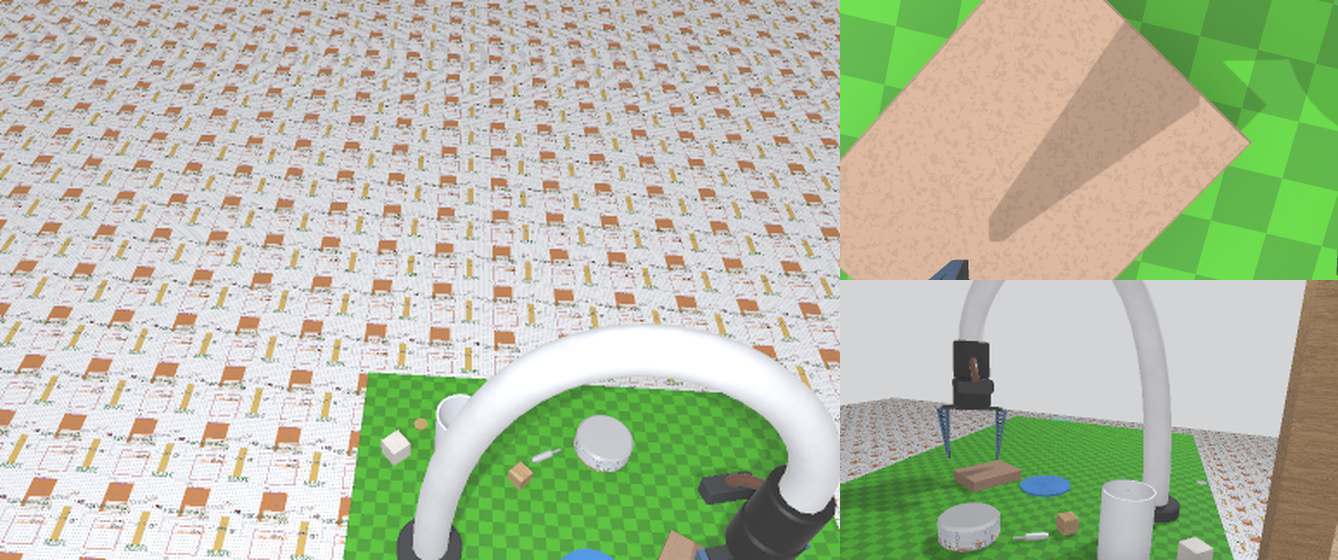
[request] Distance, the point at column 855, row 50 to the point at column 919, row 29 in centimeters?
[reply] 2.2 centimetres.
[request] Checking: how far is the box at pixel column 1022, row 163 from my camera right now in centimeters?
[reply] 16.1 centimetres.
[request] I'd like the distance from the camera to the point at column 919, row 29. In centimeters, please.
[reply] 17.7 centimetres.
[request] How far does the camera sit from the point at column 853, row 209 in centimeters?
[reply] 16.0 centimetres.
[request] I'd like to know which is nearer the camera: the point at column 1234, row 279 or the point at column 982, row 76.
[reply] The point at column 982, row 76.
